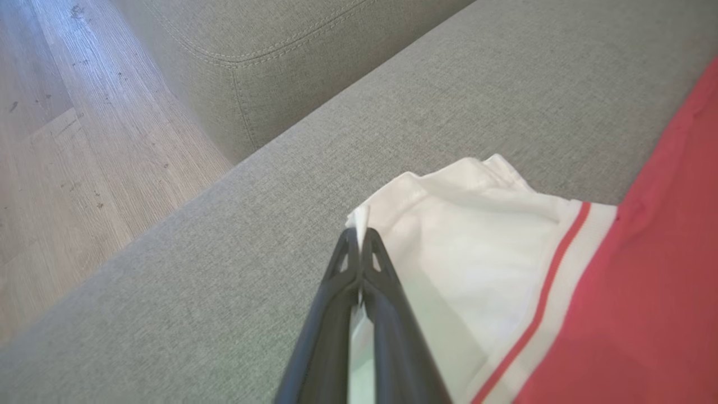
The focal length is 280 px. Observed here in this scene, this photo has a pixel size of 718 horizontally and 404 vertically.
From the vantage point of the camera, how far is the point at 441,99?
182 mm

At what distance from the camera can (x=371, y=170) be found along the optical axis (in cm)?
16.6

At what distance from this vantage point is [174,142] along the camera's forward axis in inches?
24.55

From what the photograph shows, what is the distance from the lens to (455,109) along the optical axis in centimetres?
17.6

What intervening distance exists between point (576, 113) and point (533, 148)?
0.041 m

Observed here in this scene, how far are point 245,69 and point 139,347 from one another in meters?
0.244

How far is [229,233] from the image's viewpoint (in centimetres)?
16.3

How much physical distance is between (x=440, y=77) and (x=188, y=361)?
23.0cm

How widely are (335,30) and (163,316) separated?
0.944 ft

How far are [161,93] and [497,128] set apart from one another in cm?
81.3

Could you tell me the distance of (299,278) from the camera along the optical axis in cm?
14.4

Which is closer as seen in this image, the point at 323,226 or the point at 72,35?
the point at 323,226

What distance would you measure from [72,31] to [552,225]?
1295mm

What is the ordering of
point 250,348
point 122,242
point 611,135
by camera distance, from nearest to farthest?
point 250,348 < point 611,135 < point 122,242

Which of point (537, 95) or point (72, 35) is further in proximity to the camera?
point (72, 35)

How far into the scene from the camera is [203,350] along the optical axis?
13.6cm

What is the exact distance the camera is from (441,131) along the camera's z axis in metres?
0.171

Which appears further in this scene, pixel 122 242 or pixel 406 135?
pixel 122 242

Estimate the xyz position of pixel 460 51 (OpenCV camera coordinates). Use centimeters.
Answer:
(7.6, -12.1, 20.2)

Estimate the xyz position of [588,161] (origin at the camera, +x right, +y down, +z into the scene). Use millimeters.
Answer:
(131, -30, 153)

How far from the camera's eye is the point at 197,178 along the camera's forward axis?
58.8cm

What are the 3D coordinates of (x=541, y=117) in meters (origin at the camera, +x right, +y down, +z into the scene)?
(0.113, -0.060, 0.167)

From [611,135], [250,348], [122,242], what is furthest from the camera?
[122,242]
